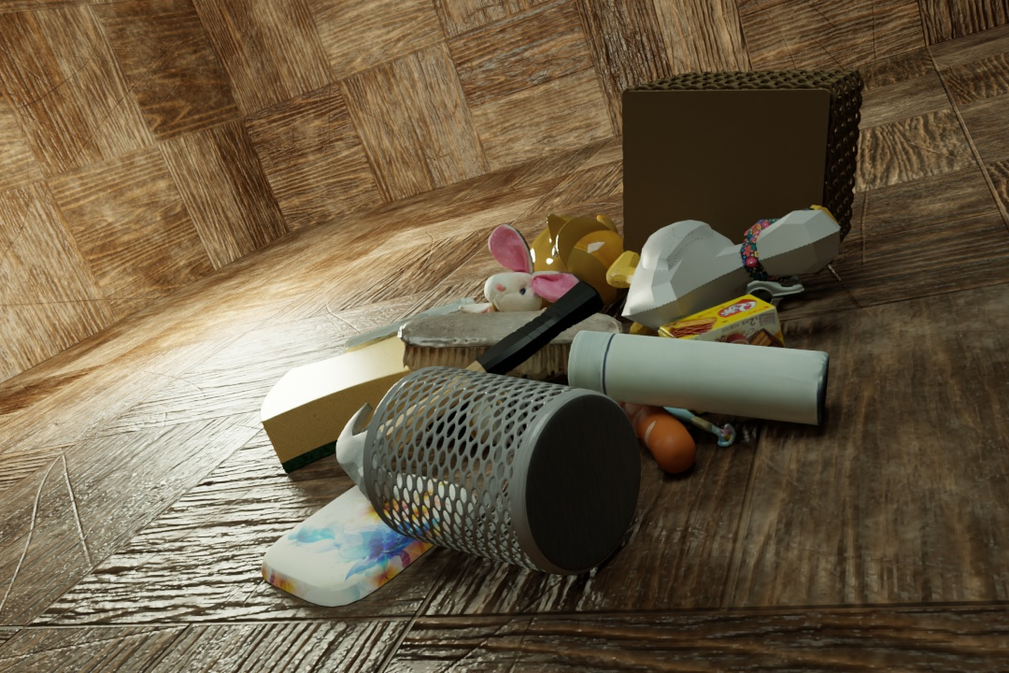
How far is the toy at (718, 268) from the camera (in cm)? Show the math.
Edges: (628, 288), (841, 231)
Real span across the view: about 24.5 cm
Span in pixels = sqrt((841 - 628)^2 + (288 - 231)^2) = 220 px
Focal length: about 860 px
Depth = focal length * real span / span in pixels = 860 * 24.5 / 220 = 95.8 cm
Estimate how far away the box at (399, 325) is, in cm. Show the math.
Edges: (343, 346), (473, 299)
Real span across the view: about 21.2 cm
Span in pixels = sqrt((473 - 343)^2 + (346 - 299)^2) = 138 px
Depth = focal length * real span / span in pixels = 860 * 21.2 / 138 = 132.1 cm
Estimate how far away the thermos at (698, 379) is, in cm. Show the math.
Edges: (567, 362), (826, 389)
Real span across the view: about 24.0 cm
Span in pixels = sqrt((826 - 567)^2 + (389 - 362)^2) = 260 px
Depth = focal length * real span / span in pixels = 860 * 24.0 / 260 = 79.4 cm
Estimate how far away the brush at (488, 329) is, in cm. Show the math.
Edges: (399, 331), (622, 330)
Real span across the view: about 26.9 cm
Span in pixels = sqrt((622 - 399)^2 + (331 - 330)^2) = 223 px
Depth = focal length * real span / span in pixels = 860 * 26.9 / 223 = 103.7 cm
